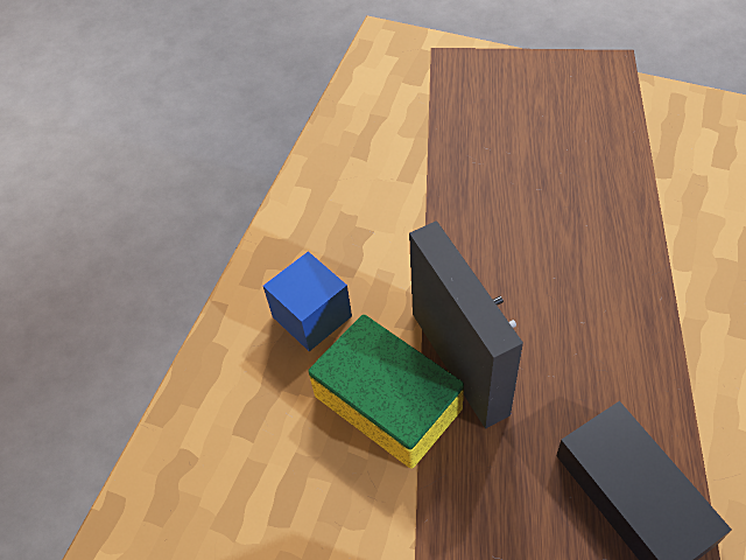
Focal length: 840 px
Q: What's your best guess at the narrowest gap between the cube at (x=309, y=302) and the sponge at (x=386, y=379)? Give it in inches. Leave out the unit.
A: 1.0
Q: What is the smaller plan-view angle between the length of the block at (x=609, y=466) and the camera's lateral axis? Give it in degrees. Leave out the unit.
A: 59
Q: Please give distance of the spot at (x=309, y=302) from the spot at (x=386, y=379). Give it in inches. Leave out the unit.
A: 3.3
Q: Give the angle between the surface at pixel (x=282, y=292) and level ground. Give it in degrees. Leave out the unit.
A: 1
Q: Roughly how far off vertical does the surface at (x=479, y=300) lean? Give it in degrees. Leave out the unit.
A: 90
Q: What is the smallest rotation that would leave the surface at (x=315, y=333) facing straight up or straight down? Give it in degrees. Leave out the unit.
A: 90
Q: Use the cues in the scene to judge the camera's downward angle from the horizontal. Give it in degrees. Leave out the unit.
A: 56
